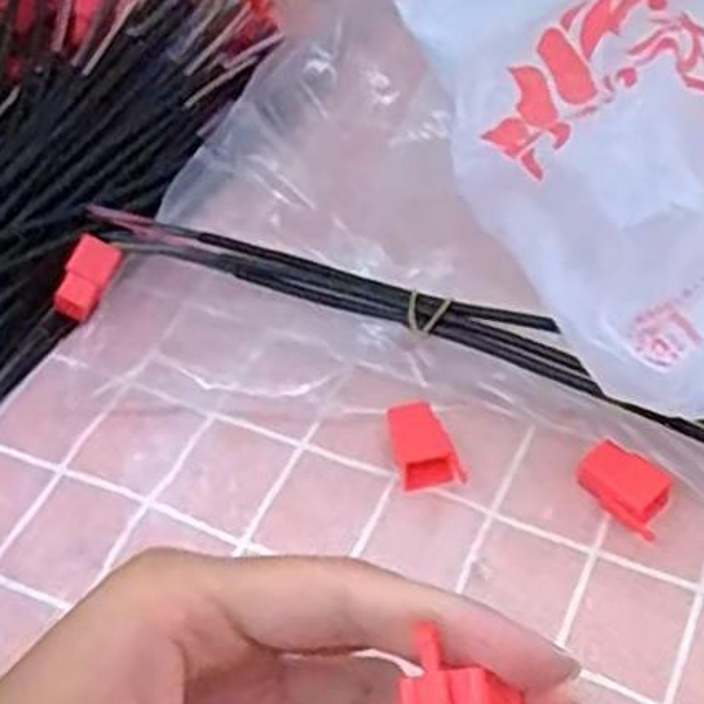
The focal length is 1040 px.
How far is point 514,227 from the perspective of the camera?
352mm

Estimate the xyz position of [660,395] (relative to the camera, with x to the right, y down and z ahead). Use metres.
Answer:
(0.099, 0.014, 0.329)

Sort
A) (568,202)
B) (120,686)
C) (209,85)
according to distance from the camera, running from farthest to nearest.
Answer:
1. (209,85)
2. (568,202)
3. (120,686)

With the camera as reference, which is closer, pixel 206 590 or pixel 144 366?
pixel 206 590

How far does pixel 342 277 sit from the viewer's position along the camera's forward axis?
0.435 m

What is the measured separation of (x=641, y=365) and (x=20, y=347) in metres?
0.251

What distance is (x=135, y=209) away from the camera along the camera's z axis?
471 mm

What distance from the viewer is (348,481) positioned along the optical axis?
393 millimetres

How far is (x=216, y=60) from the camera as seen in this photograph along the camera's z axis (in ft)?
1.709

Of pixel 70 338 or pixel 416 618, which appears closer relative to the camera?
pixel 416 618

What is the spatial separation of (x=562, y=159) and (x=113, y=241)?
0.202 metres

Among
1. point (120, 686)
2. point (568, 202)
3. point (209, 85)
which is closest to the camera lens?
point (120, 686)

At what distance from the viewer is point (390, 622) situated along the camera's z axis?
0.184 m

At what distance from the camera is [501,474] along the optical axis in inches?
15.24

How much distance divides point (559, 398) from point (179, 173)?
0.208 metres

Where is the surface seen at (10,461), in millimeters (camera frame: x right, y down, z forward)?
(-129, 42, 402)

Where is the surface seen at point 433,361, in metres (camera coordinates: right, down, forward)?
(0.032, 0.004, 0.406)

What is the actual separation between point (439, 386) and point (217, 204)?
5.99 inches

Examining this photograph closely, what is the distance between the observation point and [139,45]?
0.518m

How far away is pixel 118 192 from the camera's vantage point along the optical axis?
477mm

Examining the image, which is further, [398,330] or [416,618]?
[398,330]

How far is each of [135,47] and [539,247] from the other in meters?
0.259
